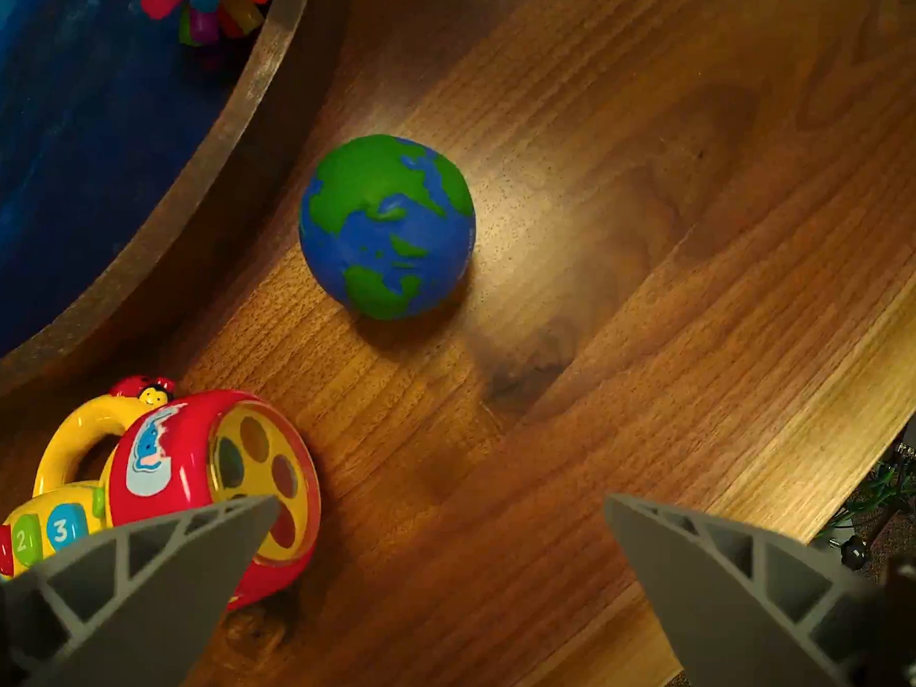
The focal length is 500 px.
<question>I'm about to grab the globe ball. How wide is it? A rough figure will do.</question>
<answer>About 6 centimetres.</answer>
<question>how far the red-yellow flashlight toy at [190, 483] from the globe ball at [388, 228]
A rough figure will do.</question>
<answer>About 10 centimetres.</answer>
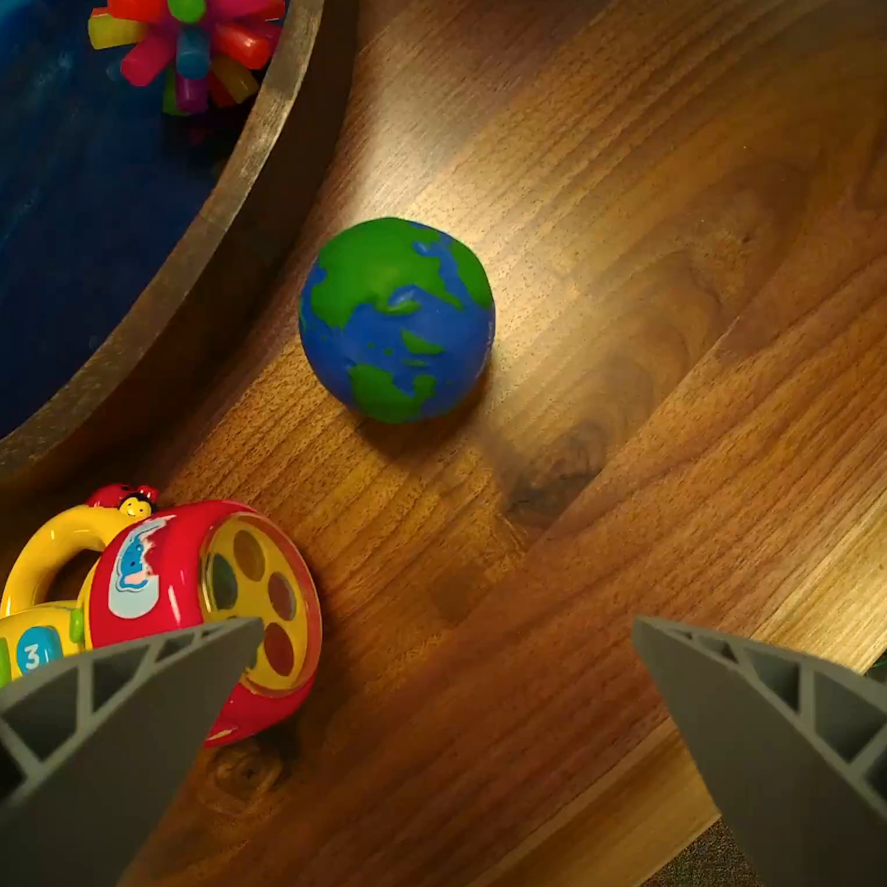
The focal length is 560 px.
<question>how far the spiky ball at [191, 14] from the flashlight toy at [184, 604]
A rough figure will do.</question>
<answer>About 19 centimetres.</answer>
